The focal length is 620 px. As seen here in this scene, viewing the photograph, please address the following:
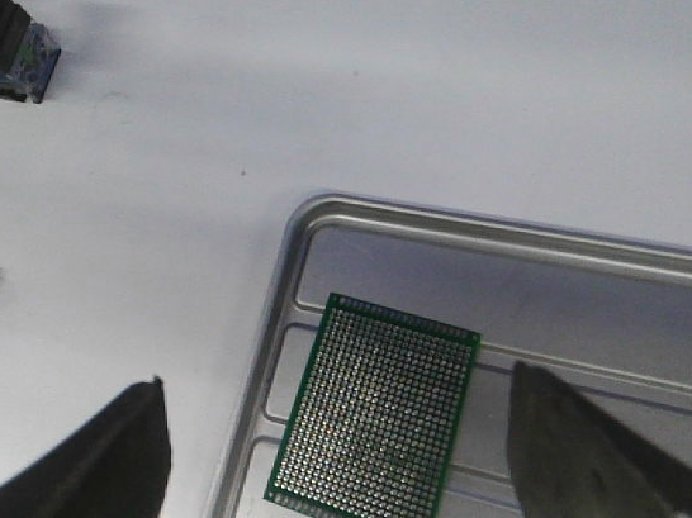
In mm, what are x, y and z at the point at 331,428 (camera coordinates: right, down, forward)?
(-5, 63, 232)

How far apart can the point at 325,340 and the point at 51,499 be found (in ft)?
0.555

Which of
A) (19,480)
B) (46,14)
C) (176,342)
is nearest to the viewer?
(19,480)

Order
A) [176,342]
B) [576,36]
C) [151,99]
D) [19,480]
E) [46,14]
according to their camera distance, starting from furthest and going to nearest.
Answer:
[46,14]
[151,99]
[576,36]
[176,342]
[19,480]

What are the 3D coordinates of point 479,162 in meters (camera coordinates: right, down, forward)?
(0.056, -0.040, 0.261)

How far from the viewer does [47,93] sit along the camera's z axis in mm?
304

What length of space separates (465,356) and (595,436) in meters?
0.146

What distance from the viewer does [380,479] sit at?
0.224 m

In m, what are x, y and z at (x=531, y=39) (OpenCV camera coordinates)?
(0.081, -0.096, 0.277)

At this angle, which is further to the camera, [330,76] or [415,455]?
[330,76]

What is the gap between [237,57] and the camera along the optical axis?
29.6 cm

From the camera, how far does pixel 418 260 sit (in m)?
0.249

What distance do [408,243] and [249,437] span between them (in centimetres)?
9.7

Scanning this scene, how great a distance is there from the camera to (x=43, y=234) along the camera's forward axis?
27.9 centimetres

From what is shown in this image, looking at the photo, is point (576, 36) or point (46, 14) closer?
point (576, 36)

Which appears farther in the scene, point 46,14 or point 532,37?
point 46,14

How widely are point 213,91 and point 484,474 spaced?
0.202 metres

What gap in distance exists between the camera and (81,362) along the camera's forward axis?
0.843 ft

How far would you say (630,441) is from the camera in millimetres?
88

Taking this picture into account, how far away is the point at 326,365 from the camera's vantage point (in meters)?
0.240

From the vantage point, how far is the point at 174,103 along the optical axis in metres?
0.293

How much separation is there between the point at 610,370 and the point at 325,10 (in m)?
0.202

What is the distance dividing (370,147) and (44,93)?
0.166 meters
